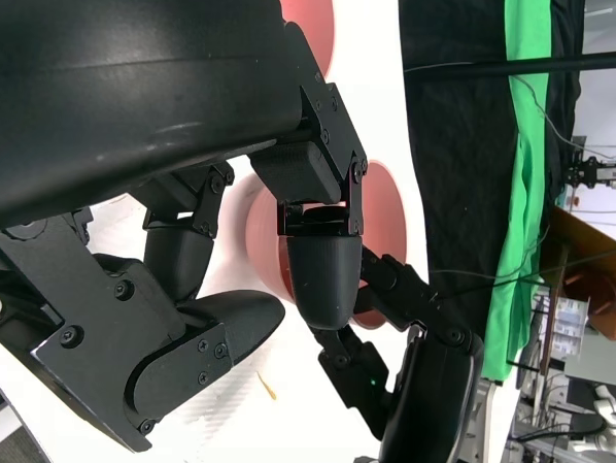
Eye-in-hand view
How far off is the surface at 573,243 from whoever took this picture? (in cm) It's roughly 107.7 centimetres from the lens.
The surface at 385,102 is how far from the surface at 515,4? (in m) Roughly 0.375 metres.
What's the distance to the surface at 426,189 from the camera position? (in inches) Around 36.3 inches.
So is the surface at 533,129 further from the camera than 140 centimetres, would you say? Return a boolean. False
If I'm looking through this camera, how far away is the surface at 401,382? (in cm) Estimated at 22.4 centimetres.
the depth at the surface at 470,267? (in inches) Estimated at 37.4 inches.
